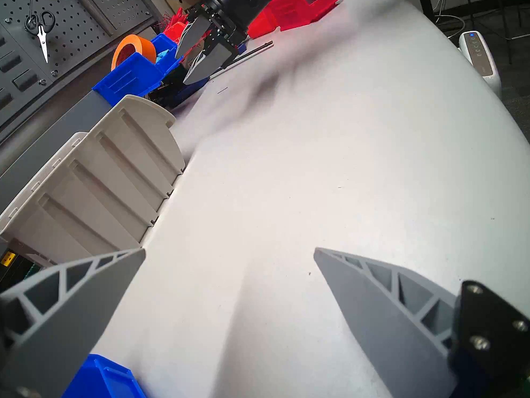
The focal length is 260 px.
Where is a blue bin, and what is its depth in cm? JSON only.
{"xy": [134, 76], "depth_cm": 50.3}
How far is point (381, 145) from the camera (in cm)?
19.8
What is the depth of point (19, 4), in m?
0.451
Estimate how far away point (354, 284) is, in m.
0.084
